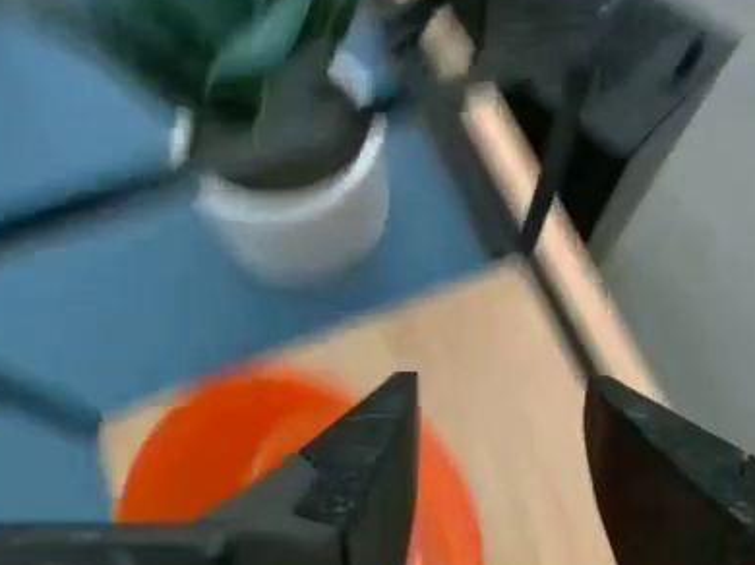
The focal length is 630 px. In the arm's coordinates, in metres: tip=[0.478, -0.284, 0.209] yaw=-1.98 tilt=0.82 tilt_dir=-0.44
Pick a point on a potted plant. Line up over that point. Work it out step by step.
Potted plant: at (219, 16)
Where the gripper would land: (462, 488)
Error right in the image ~ -0.081 m
Error up in the image ~ 0.137 m
Image right, in the arm's axes = (cos(yaw), sin(yaw)) = (cos(-1.98), sin(-1.98)) = (-0.398, -0.917)
Image up, in the arm's axes = (-sin(yaw), cos(yaw)) = (0.917, -0.398)
Move = error right * image right + error up * image up = -0.081 * (-0.398, -0.917) + 0.137 * (0.917, -0.398) = (0.158, 0.020) m
New position = tip + move = (0.478, -0.284) + (0.158, 0.020) = (0.636, -0.264) m
Distance to move = sqrt(0.158**2 + 0.020**2) = 0.159 m
Lined up already (within 0.02 m)? 0.159 >= 0.02, so no
